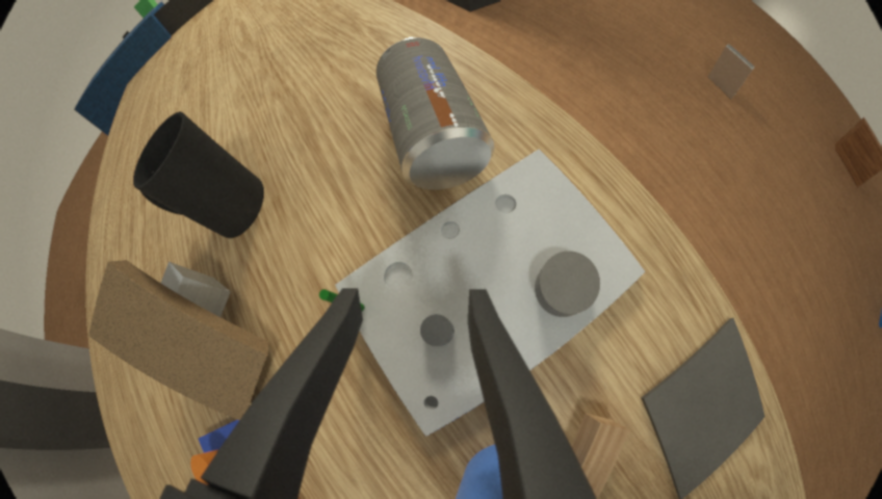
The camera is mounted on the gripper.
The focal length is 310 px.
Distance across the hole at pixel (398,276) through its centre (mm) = 21
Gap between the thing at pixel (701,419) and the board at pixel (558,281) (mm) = 71
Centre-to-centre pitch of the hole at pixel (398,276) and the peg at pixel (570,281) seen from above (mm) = 111
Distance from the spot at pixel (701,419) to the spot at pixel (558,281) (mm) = 168
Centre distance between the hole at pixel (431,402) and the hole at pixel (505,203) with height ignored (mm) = 144
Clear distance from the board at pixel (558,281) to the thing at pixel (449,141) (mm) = 9
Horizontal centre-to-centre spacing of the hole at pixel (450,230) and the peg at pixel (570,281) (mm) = 86
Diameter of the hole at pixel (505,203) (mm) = 15
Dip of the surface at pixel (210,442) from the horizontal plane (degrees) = 0
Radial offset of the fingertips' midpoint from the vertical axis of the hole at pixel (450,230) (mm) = 63
